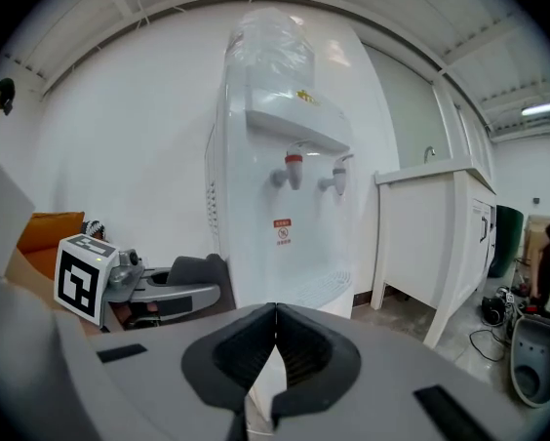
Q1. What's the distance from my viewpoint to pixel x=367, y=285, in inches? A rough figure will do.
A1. 31 in

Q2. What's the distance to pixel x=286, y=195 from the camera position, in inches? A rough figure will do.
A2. 10 in

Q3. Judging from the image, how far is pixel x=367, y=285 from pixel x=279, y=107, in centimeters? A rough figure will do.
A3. 100 cm

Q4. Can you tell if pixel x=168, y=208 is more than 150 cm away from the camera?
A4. No

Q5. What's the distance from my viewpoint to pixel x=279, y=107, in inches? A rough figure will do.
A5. 8 in

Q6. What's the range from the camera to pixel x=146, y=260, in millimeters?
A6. 645 mm

